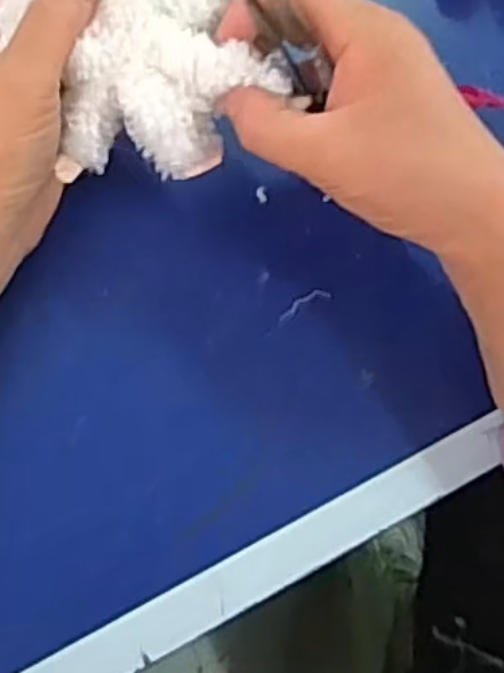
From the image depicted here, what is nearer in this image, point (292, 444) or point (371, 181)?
point (371, 181)

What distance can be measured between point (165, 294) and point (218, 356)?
0.035 meters

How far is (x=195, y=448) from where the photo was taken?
364mm

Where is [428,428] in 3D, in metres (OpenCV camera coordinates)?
(0.072, 0.035, 0.371)

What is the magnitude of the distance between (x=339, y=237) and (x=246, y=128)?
9.2cm

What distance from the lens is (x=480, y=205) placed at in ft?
1.010

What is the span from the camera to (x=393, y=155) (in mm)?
305

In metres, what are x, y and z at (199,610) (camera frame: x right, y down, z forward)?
(-0.022, 0.102, 0.348)

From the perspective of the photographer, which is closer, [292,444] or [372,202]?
[372,202]

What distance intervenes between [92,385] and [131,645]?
0.097 metres

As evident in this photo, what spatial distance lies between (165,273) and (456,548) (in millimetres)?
276

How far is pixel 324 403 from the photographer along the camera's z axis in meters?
0.373

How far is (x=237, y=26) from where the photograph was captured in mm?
317

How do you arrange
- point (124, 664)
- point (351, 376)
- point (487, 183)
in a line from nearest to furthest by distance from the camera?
1. point (487, 183)
2. point (124, 664)
3. point (351, 376)

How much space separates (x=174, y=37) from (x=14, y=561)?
218mm

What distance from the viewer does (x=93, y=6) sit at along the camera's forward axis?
1.027ft

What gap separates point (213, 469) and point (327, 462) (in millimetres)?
48

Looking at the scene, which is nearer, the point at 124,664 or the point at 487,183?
the point at 487,183

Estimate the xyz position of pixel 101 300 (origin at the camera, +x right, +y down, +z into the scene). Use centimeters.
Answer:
(-6.6, -1.6, 36.3)

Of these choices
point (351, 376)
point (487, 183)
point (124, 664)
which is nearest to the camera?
point (487, 183)

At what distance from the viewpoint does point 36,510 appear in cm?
34.9

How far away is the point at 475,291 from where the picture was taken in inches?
13.21

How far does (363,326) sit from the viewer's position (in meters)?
0.381
